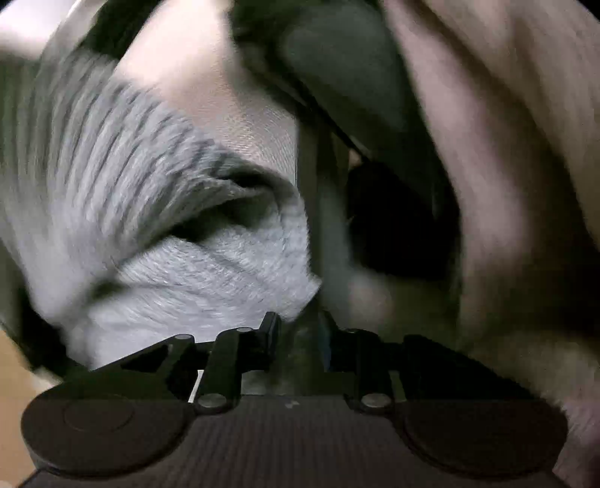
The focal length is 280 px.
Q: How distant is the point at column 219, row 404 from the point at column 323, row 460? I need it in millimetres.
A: ~31 mm
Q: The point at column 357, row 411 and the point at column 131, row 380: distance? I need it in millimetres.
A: ~66 mm
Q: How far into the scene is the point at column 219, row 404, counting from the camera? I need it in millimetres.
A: ~62 mm
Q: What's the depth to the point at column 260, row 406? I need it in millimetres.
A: ~62 mm
